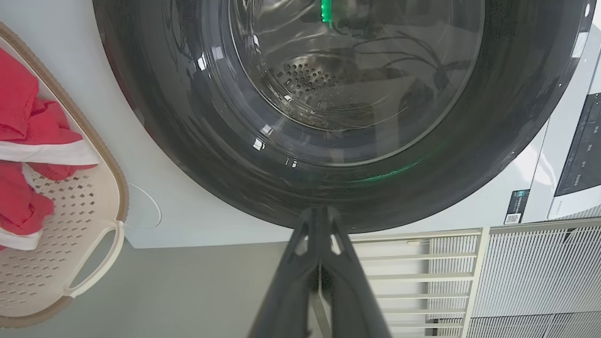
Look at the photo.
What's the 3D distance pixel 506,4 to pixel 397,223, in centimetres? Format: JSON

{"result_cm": 27.6}

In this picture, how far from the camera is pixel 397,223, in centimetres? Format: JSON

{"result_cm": 40.0}

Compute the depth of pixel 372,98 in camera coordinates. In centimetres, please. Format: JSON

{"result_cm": 37.0}

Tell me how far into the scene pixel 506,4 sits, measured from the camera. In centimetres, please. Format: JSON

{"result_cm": 26.5}

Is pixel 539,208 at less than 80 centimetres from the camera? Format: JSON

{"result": true}

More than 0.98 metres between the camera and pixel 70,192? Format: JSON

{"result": false}

